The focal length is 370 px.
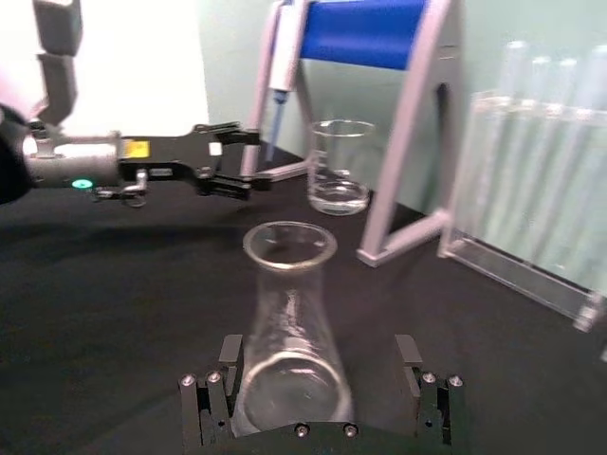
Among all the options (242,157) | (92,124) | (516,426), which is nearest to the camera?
(516,426)

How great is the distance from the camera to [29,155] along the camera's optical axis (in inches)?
13.12

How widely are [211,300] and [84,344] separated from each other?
114 millimetres

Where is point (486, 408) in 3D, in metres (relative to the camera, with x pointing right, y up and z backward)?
(0.135, -0.132, -0.270)

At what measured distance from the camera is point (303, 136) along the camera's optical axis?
734 millimetres

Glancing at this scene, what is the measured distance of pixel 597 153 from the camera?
0.346 meters

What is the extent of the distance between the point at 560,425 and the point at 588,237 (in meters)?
0.209

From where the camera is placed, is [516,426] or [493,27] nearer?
[516,426]

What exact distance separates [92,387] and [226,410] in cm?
21.4

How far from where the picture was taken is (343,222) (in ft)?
1.704

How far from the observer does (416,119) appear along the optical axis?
37.5 centimetres

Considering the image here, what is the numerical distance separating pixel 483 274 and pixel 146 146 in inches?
15.12

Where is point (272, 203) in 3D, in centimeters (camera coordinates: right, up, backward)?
(-4.4, 3.7, -57.2)

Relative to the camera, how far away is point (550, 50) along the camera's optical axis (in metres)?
0.363

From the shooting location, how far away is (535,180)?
1.312 feet

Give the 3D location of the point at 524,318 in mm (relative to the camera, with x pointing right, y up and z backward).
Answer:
(211, -86, -350)

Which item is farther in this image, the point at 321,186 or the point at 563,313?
the point at 321,186

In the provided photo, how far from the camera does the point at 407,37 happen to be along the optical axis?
1.225ft

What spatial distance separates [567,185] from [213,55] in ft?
2.747

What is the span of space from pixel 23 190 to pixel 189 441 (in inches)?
13.68

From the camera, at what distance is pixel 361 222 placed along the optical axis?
52.0 centimetres

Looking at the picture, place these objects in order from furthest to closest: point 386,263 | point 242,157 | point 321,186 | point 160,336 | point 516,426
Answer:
point 242,157 > point 321,186 > point 386,263 > point 160,336 > point 516,426
